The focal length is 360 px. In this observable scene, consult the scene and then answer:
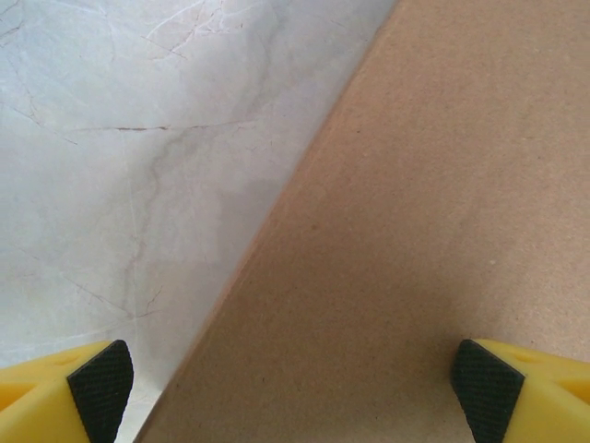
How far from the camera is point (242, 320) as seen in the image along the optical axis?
0.275 feet

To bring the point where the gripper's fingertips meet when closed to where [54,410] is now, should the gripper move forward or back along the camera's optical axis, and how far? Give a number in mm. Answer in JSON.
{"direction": "back", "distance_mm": 28}

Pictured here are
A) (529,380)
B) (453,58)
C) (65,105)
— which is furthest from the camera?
(65,105)

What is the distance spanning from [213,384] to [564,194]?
0.10 metres

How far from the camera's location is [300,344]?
0.09 meters

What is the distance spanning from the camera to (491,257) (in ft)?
0.29

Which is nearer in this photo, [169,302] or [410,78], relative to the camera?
[410,78]

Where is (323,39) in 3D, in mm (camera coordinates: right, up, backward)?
(12, 68, -134)

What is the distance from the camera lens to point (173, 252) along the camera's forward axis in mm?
133

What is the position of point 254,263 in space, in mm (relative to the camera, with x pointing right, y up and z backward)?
(-8, -9, -84)

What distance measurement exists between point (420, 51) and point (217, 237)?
89 mm

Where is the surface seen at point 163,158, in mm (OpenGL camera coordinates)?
(-46, 23, -132)

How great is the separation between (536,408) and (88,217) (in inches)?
5.46

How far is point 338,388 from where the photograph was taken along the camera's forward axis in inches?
3.42

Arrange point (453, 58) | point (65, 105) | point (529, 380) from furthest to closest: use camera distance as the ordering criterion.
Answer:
point (65, 105) > point (453, 58) > point (529, 380)

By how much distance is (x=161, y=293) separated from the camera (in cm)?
13.4

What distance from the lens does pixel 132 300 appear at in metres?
0.13

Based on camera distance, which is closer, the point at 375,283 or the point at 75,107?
the point at 375,283

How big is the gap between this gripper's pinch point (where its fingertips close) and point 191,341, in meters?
0.06

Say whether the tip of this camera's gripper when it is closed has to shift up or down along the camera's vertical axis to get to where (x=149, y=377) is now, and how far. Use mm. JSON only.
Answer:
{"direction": "down", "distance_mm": 23}

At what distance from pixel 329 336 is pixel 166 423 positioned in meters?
0.04

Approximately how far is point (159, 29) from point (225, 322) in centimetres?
10.8

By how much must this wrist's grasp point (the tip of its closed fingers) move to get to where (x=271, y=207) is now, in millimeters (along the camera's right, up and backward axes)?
(-8, 41, -43)

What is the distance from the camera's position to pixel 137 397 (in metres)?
0.14

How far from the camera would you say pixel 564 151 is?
0.297ft

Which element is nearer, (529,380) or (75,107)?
(529,380)
